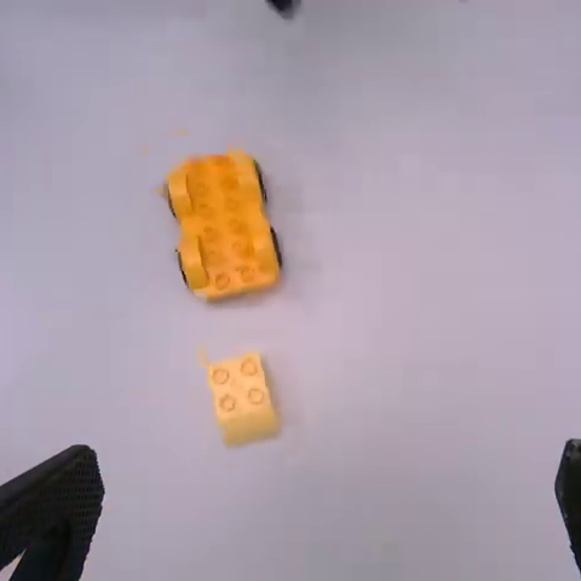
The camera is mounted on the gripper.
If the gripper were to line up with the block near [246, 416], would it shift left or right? left
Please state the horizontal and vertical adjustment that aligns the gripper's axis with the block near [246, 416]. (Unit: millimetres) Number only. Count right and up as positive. [-45, -105]
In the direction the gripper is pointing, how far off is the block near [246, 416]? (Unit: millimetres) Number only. 140
